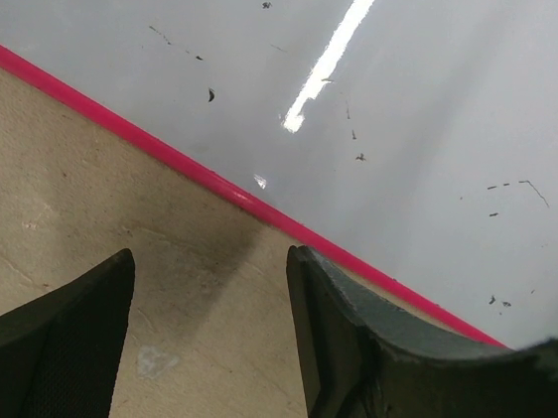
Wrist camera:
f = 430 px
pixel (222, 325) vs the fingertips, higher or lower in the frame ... lower
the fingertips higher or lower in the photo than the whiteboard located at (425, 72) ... lower
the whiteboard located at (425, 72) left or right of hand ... right
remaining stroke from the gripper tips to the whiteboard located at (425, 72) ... 2.3 inches
